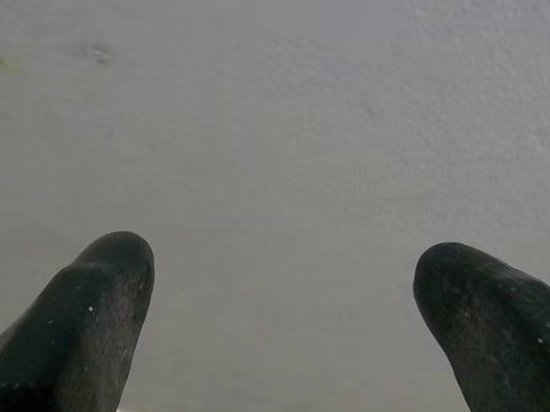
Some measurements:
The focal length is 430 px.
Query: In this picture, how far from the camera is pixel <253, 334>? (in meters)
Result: Around 0.459 m.
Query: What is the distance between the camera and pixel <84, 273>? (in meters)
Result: Around 0.074 m.
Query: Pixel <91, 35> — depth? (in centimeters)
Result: Around 26.4 cm.
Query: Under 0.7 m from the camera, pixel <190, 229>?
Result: Yes.
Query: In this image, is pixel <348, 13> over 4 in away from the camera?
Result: Yes.
